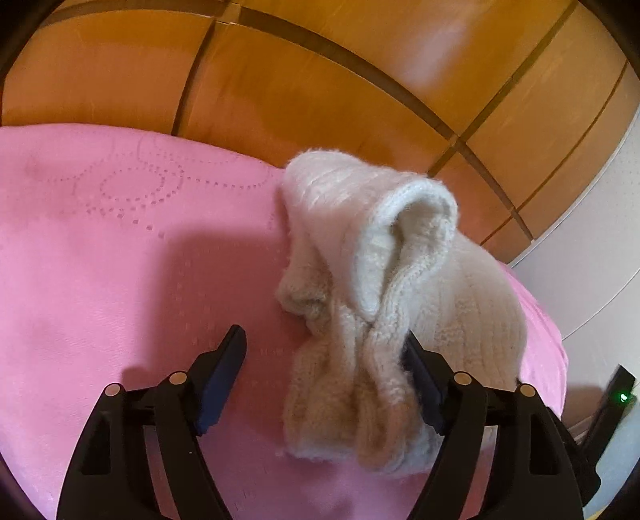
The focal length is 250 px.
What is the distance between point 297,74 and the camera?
8.03 inches

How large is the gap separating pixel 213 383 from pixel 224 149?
10.50 inches

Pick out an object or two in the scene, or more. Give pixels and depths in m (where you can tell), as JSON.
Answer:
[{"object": "white knitted garment", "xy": [384, 304], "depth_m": 0.102}, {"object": "pink bedcover", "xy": [119, 259]}]

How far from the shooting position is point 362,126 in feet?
0.900

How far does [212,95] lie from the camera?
0.650 ft

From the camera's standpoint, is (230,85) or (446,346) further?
(230,85)

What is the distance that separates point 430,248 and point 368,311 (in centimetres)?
4.0

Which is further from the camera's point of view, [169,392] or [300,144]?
[300,144]

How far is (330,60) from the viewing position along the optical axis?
195 millimetres

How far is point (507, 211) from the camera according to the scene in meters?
0.502

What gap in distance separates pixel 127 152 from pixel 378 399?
10.73 inches

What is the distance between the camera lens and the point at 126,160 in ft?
0.510

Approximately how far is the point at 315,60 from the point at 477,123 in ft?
0.892

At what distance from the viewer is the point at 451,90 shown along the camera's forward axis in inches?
9.20

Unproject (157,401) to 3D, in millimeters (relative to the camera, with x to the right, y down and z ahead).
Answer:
(-49, 40, 56)

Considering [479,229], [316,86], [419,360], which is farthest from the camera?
[479,229]

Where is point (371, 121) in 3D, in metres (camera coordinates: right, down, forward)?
(0.067, -0.190, 0.271)

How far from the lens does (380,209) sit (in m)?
0.085
